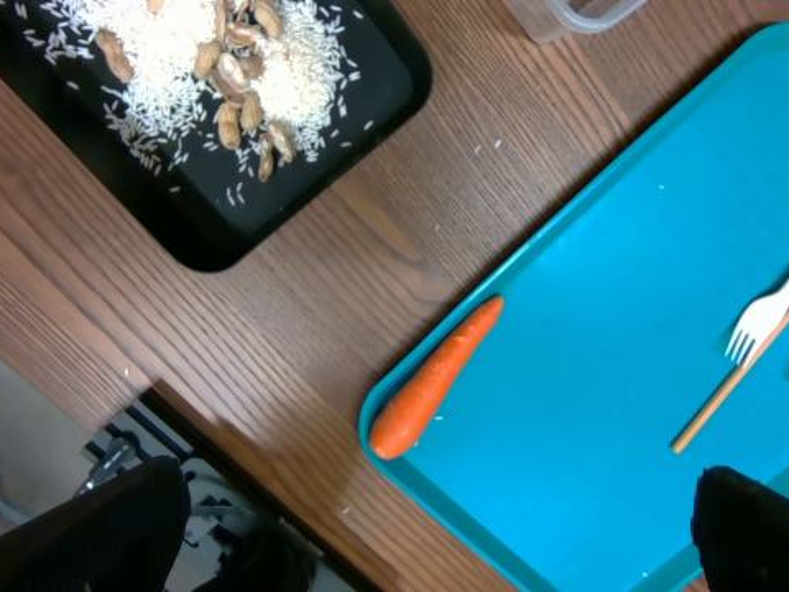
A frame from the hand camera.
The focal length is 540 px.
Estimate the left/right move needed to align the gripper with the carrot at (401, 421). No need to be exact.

left: 3 cm

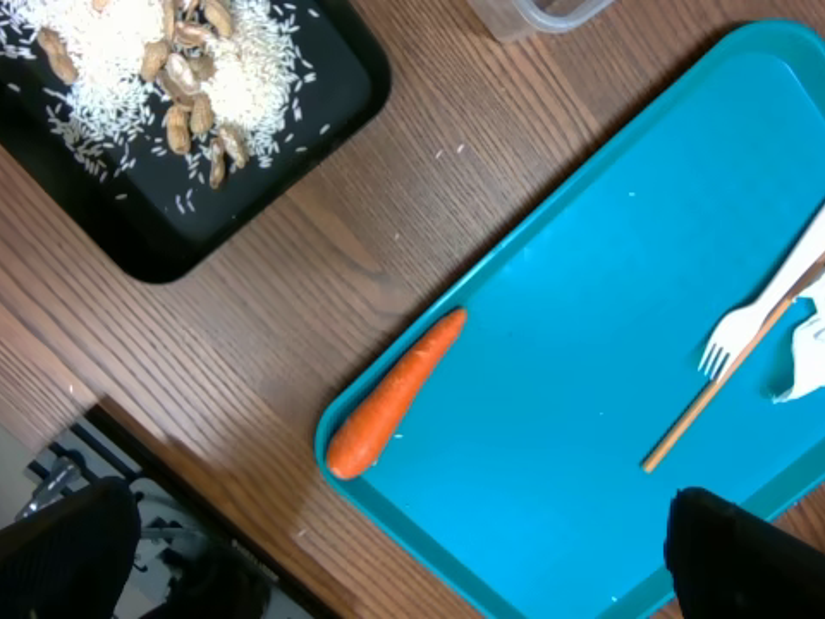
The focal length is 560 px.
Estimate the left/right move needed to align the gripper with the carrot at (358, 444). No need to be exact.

left: 3 cm

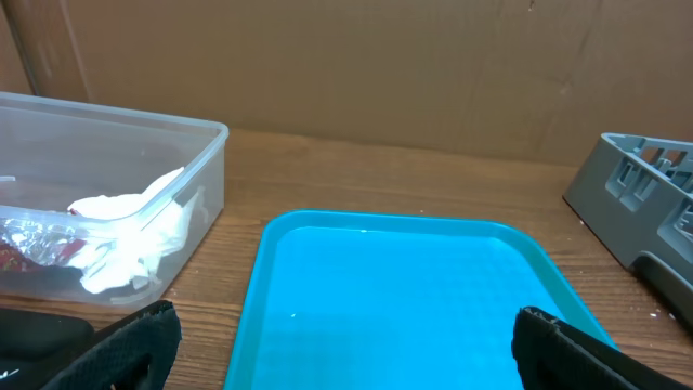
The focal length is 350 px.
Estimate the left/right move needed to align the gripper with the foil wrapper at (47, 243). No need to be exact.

left: 22 cm

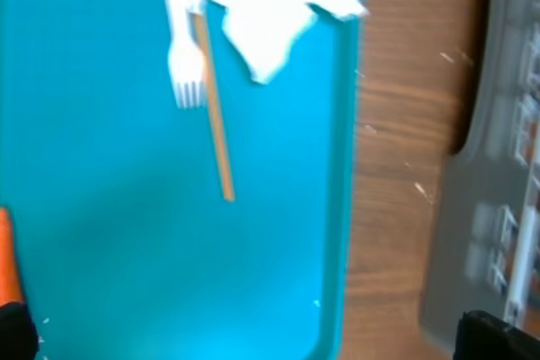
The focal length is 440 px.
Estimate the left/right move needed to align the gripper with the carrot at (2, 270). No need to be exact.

left: 19 cm

